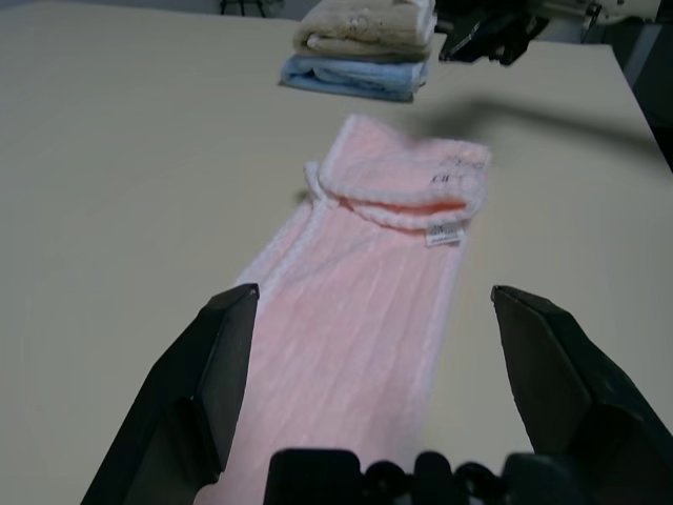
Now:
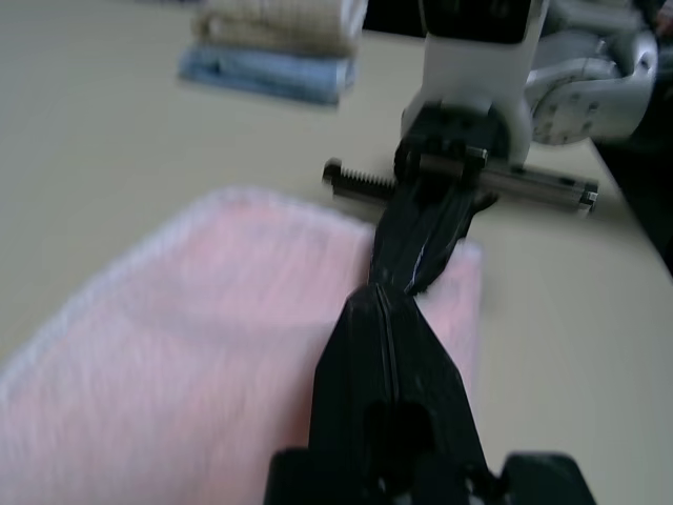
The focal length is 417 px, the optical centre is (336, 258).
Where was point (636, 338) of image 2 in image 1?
[659, 278]
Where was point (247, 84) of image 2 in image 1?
[336, 88]
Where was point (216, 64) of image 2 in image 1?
[311, 73]
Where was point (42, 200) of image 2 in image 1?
[201, 177]
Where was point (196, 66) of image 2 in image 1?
[294, 75]
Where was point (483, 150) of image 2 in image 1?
moved
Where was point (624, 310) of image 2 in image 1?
[651, 259]
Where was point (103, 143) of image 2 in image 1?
[234, 137]
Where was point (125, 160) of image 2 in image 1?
[252, 149]
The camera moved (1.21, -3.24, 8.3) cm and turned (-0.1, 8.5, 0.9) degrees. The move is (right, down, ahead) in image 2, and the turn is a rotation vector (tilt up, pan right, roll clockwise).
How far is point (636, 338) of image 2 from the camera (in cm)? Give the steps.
In image 1: (659, 278)
Lens distortion: small
Corrected for the turn = (659, 278) rotated by (0.1, -8.5, -0.9) degrees = (570, 271)
Parallax in y = 271 - 338 = -67 px
Pixels from centre = 271 - 258 = 13 px
Depth = (focal length * move down - pixels from centre * move ahead) / parallax = (417 * (-3.24) - 13 * 8.3) / (-67) = (-1351.08 - 107.9) / (-67) = -1458.98 / (-67) = 21.8 cm
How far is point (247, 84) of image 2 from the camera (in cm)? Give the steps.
In image 1: (336, 88)
Lens distortion: small
Corrected for the turn = (336, 88) rotated by (0.1, -8.5, -0.9) degrees = (271, 86)
Parallax in x = 271 - 247 = 24 px
Pixels from centre = 271 - 336 = -65 px
Depth = (focal length * move right - pixels from centre * move ahead) / parallax = (417 * 1.21 - (-65) * 8.3) / 24 = (504.57 - (-539.5)) / 24 = 1044.07 / 24 = 43.5 cm
